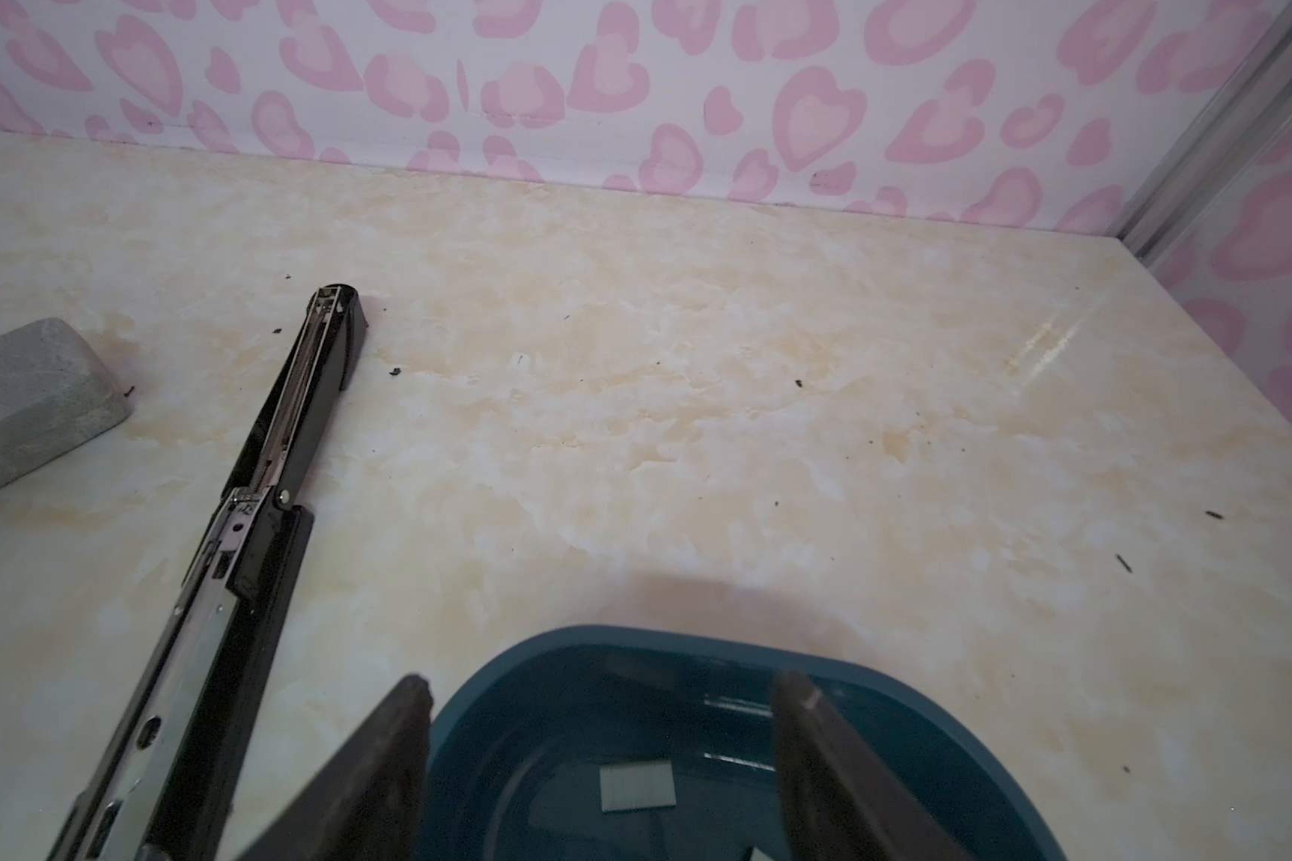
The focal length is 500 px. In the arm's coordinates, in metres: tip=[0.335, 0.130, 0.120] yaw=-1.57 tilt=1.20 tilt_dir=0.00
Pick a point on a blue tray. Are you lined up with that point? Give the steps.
Blue tray: pixel (660, 646)
Where the gripper would land if it went straight down: (591, 790)
Gap right in the image: about 0.021 m
Gap up in the image: about 0.025 m
Image right, in the arm's axes = (cos(yaw), sin(yaw)) = (cos(-1.57), sin(-1.57)) = (0.001, -1.000)
Image up, in the arm's axes = (-sin(yaw), cos(yaw)) = (1.000, 0.001)
Move = gap right * image right + gap up * image up = 0.021 * (0.001, -1.000) + 0.025 * (1.000, 0.001) = (0.025, -0.021) m
Target = tip + move = (0.335, 0.130) + (0.025, -0.021) = (0.360, 0.109) m
Length of the move = sqrt(0.025^2 + (-0.021)^2) = 0.033 m
Lined up (within 0.02 m)? 0.033 >= 0.02, so no
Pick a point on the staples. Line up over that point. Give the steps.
Staples: pixel (636, 787)
Where the gripper would land if it went straight down: (591, 790)
Gap right in the image: about 0.016 m
Gap up in the image: about 0.001 m
Image right, in the arm's axes = (cos(yaw), sin(yaw)) = (cos(-1.57), sin(-1.57)) = (0.001, -1.000)
Image up, in the arm's axes = (-sin(yaw), cos(yaw)) = (1.000, 0.001)
Move = gap right * image right + gap up * image up = 0.016 * (0.001, -1.000) + 0.001 * (1.000, 0.001) = (0.001, -0.016) m
Target = tip + move = (0.335, 0.130) + (0.001, -0.016) = (0.336, 0.114) m
Length of the move = sqrt(0.001^2 + (-0.016)^2) = 0.016 m
Lined up before the move (within 0.02 m)? 0.016 < 0.02, so yes
